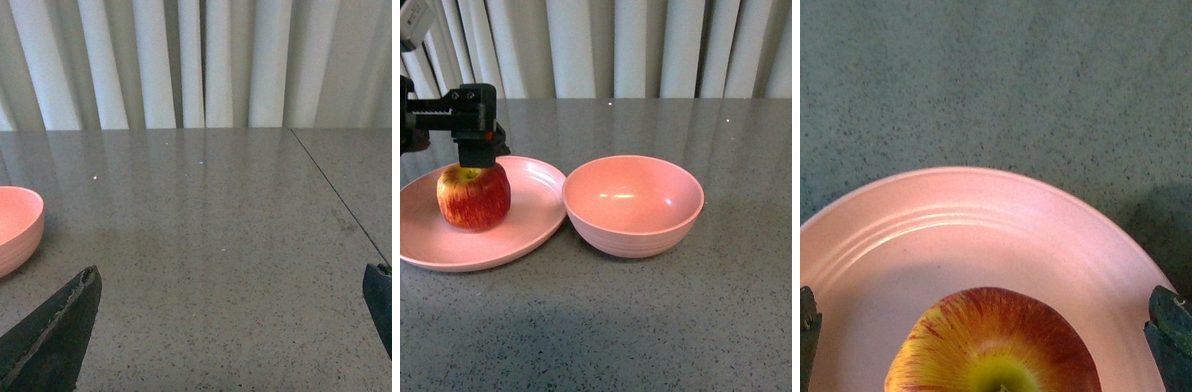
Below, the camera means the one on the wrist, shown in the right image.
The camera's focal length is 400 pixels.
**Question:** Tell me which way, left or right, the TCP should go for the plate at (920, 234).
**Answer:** Left

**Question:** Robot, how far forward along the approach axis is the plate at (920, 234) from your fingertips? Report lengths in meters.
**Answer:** 0.094 m

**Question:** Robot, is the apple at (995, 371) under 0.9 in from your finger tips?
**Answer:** No

